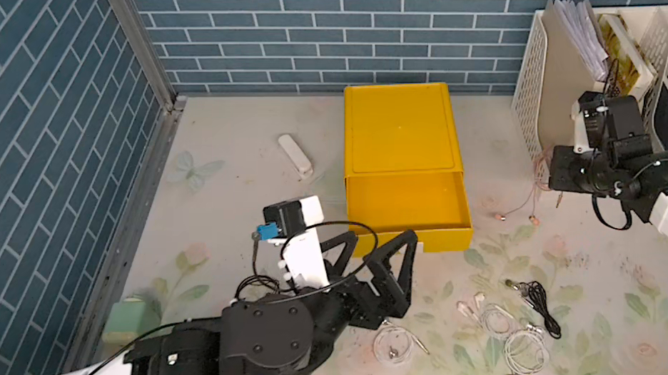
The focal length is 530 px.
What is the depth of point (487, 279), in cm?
94.5
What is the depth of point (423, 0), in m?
1.070
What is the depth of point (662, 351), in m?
0.868
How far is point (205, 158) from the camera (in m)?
1.116
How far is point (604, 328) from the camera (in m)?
0.892
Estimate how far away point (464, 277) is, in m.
0.947
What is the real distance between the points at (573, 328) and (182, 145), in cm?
86.8
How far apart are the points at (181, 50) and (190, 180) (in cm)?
30.3
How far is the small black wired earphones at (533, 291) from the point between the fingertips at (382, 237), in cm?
44.7
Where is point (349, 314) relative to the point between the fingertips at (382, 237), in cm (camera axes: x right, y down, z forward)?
-3.0, 6.0, -8.0
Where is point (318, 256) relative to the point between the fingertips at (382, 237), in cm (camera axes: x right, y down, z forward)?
-5.8, 0.1, -9.4
